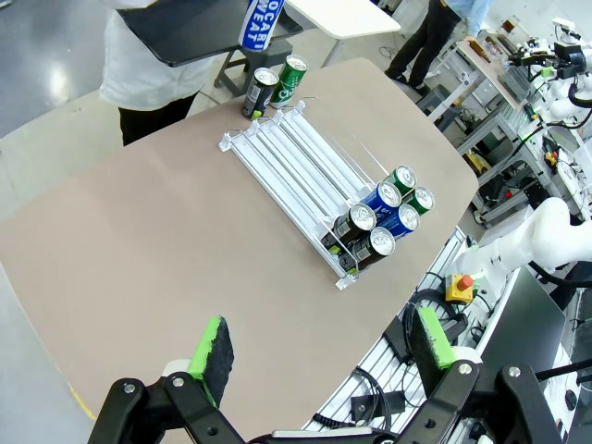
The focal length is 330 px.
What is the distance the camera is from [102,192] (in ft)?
1.72

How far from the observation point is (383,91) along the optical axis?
3.252 feet

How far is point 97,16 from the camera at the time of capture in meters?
1.77

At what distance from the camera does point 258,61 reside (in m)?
0.63

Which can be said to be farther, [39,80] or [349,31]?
[39,80]

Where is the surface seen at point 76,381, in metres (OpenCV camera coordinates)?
(-0.344, 0.220, 0.394)

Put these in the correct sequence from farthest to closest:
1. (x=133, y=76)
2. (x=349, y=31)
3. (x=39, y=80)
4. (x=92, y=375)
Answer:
(x=39, y=80), (x=349, y=31), (x=133, y=76), (x=92, y=375)

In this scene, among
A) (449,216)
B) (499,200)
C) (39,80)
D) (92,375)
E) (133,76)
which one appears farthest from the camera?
(499,200)

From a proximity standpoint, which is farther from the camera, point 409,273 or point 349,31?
point 349,31

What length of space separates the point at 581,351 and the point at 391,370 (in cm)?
292.5

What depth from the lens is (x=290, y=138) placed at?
74.2 cm

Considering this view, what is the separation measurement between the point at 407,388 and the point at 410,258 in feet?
1.12

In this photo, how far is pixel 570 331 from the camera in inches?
96.64

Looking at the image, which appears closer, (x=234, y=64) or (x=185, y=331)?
(x=185, y=331)

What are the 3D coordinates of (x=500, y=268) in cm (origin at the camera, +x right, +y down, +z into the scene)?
(59.3, 9.3, 87.3)

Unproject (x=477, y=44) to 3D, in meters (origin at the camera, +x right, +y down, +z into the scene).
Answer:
(1.211, -1.329, 1.812)

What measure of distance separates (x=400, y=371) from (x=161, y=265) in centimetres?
63.3

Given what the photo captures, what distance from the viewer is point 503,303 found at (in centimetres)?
96.0

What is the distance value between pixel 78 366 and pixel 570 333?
12.115 feet

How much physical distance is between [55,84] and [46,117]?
0.896 feet

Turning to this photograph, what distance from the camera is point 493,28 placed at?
277.8 cm

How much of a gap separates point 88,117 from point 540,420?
202.8 cm

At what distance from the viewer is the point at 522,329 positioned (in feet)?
3.07
